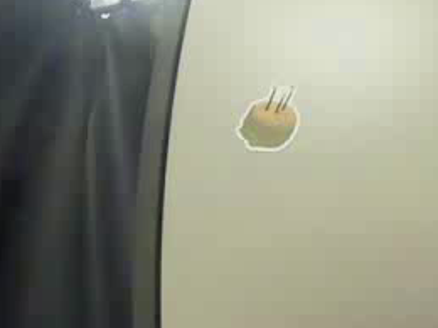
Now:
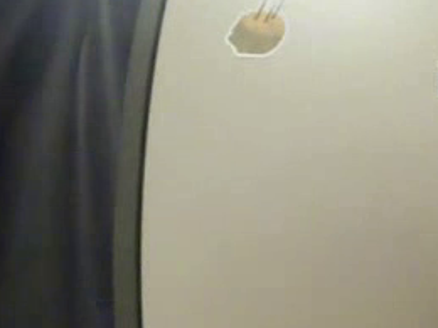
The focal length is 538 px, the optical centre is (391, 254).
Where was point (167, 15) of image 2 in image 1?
[177, 103]
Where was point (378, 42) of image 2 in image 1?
[390, 132]
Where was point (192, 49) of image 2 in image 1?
[204, 141]
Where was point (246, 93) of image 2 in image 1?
[260, 187]
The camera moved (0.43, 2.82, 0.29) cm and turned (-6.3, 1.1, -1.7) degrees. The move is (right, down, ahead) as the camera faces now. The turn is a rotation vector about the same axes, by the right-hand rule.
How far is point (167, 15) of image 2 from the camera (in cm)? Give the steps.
In image 1: (177, 103)
Lens distortion: too large to triangulate
Depth by eye ≈ 29.7 cm
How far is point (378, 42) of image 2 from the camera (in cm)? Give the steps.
In image 1: (390, 132)
Lens distortion: too large to triangulate
Depth by eye ≈ 30.9 cm
